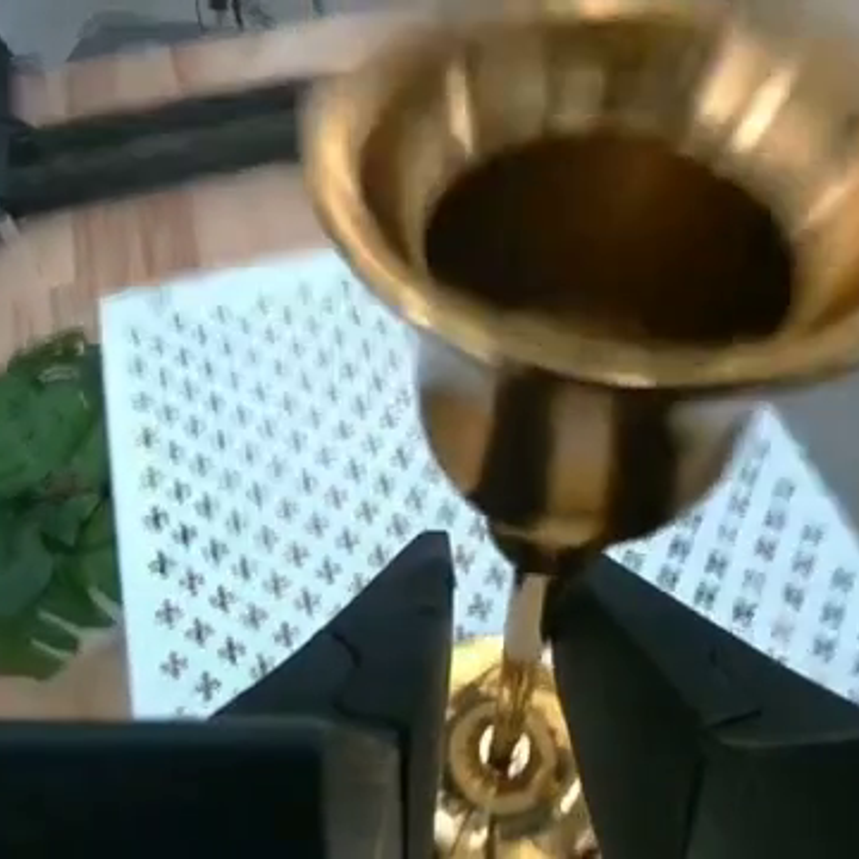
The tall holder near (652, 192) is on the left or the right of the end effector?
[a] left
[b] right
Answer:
[b]
